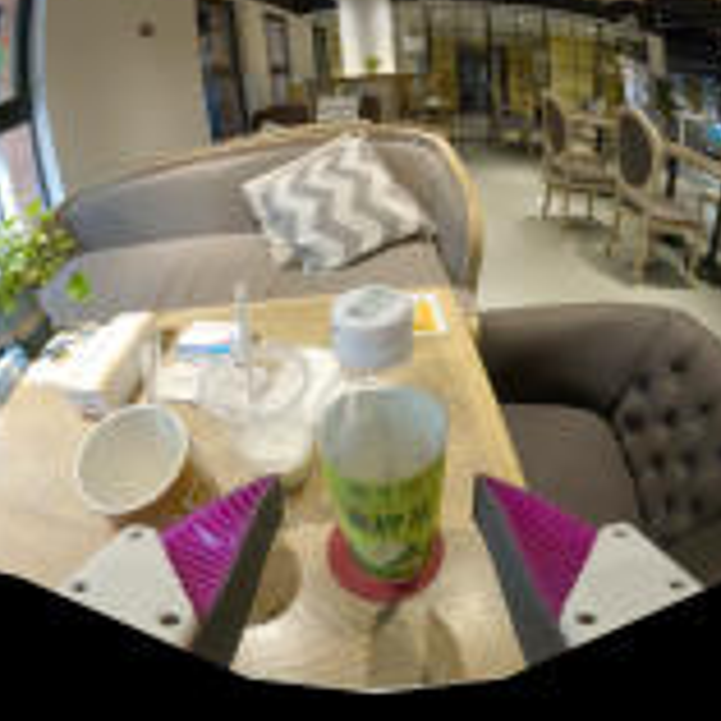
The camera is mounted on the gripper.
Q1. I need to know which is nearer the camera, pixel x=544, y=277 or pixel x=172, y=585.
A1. pixel x=172, y=585

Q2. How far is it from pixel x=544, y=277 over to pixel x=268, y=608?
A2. 84.3 inches

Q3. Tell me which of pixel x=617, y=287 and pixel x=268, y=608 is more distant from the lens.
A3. pixel x=617, y=287

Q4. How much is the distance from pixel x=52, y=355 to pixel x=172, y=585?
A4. 26.4 inches

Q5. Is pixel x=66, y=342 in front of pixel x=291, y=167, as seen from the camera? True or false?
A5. true

